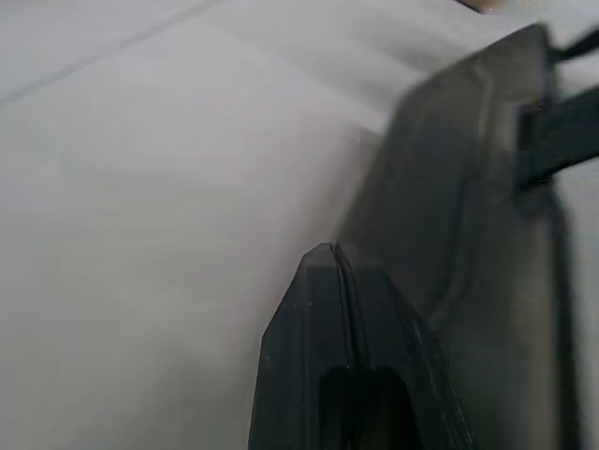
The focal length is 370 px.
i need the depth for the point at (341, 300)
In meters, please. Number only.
0.067
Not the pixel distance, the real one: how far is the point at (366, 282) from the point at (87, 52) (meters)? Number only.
0.240
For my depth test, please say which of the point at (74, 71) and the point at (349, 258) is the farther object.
point at (74, 71)
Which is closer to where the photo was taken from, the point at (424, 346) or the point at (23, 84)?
point at (424, 346)
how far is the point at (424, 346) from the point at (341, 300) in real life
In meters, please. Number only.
0.016
